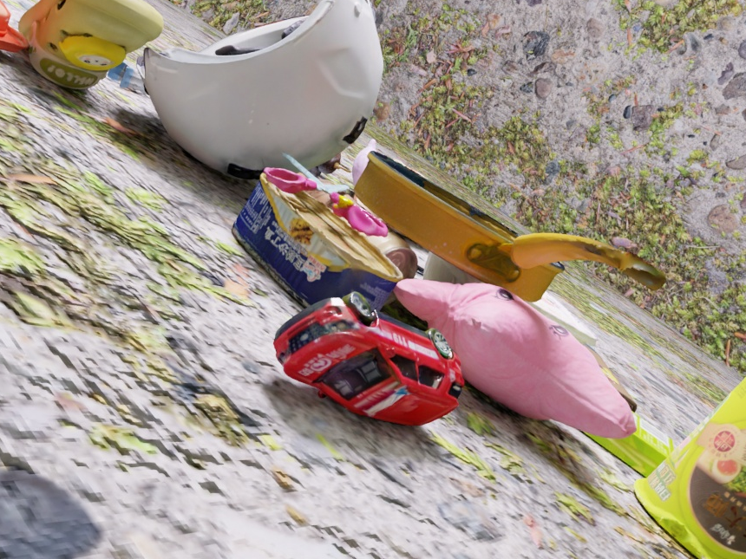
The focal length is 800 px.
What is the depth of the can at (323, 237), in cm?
57.4
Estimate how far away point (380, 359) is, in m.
0.393
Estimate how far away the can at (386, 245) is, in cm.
65.1
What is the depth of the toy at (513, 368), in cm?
57.6
